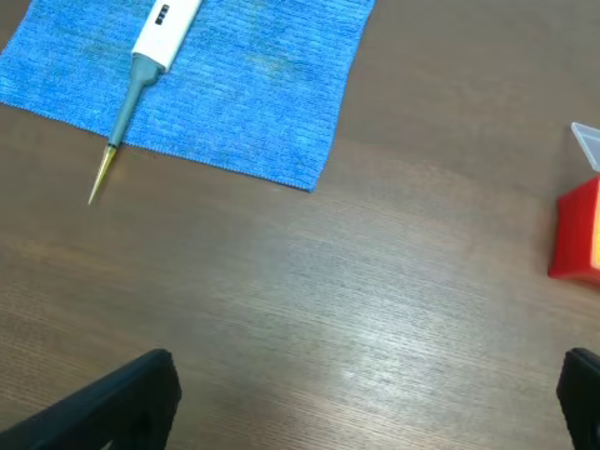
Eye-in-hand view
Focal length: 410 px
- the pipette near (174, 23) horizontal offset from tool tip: left: 185 millimetres
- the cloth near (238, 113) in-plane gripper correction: left: 127 millimetres, then up: 3 millimetres
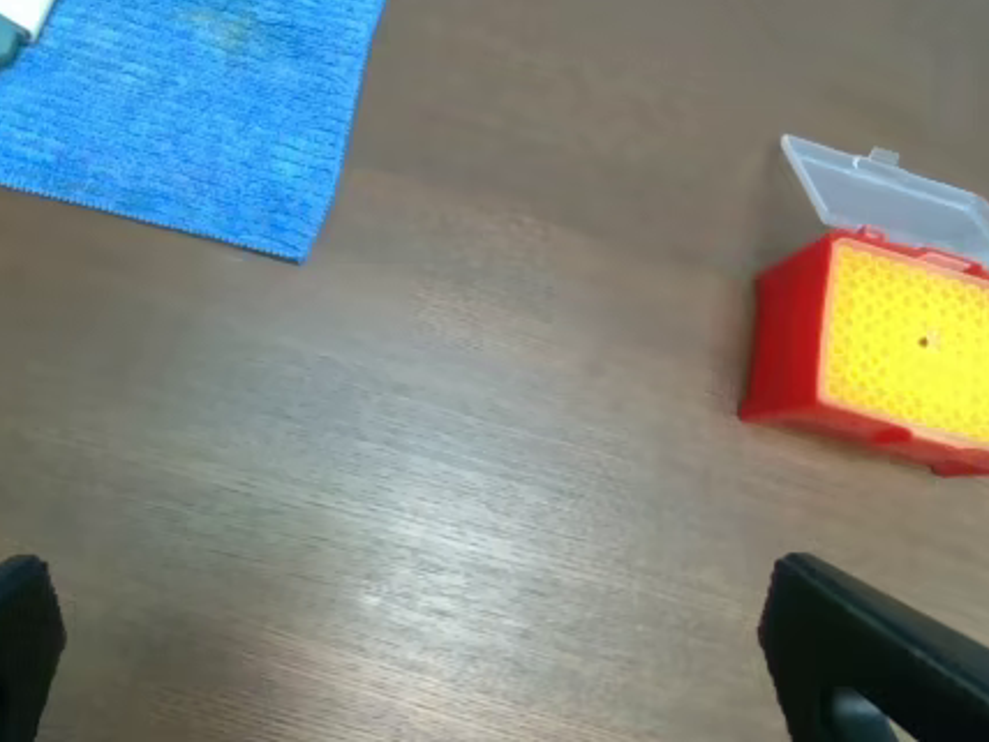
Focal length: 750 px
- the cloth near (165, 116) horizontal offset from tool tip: left: 129 millimetres
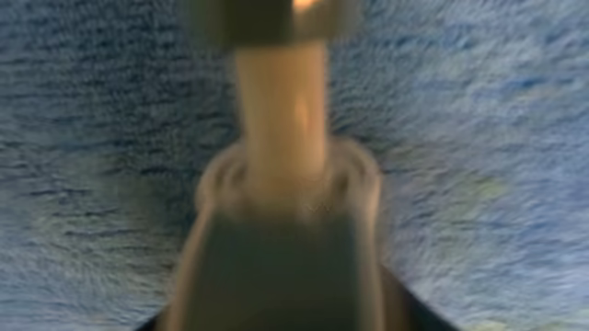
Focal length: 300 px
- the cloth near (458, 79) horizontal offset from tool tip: right: 35 millimetres
